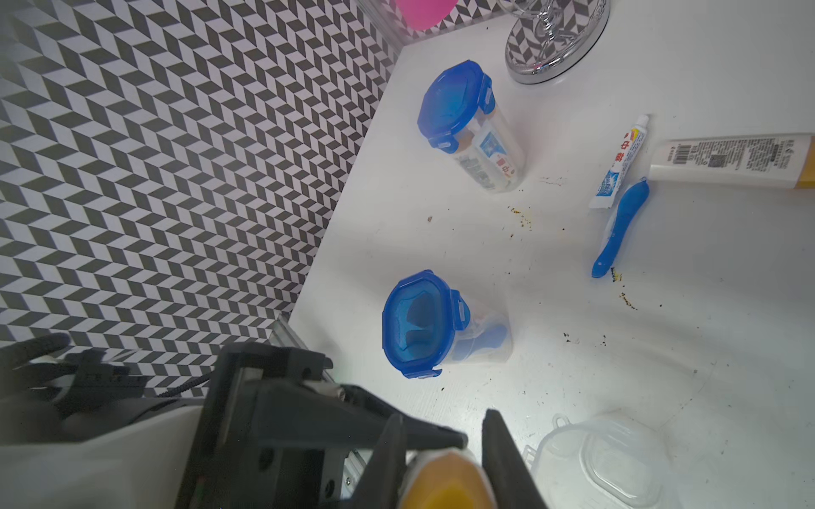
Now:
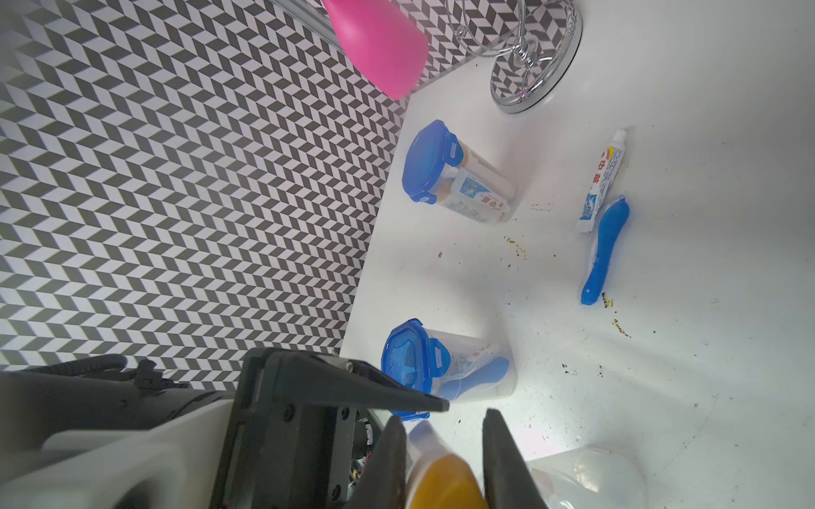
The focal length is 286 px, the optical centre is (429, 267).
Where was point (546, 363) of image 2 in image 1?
[546, 331]
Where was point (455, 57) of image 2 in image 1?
[460, 17]
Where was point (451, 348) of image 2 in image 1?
[468, 304]
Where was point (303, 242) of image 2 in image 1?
[259, 185]
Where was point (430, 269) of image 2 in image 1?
[416, 232]
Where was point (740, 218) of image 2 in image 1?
[749, 209]
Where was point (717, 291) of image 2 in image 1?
[723, 272]
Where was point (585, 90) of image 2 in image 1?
[607, 73]
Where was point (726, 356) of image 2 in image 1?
[727, 328]
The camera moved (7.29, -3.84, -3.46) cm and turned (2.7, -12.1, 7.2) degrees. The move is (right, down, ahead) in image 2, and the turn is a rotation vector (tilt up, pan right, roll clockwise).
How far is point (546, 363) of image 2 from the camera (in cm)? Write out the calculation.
Match in image 1: (546, 331)
Lens distortion: small
With the camera's turn undone = (546, 331) rotated by (-2.7, 12.1, -7.2) degrees = (636, 333)
Parallax in x = 636 − 546 = 90 px
Pixels from centre = 636 − 429 = 207 px
Depth = (focal length × move right − pixels from centre × move ahead) ÷ parallax = (286 × 7.29 − 207 × (-3.46)) ÷ 90 = (2084.94 − (-716.22)) ÷ 90 = 2801.16 ÷ 90 = 31.1 cm
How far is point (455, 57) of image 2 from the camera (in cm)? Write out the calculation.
Match in image 1: (460, 17)
Lens distortion: small, but non-square pixels can throw off triangulation
Estimated depth ≈ 58.6 cm
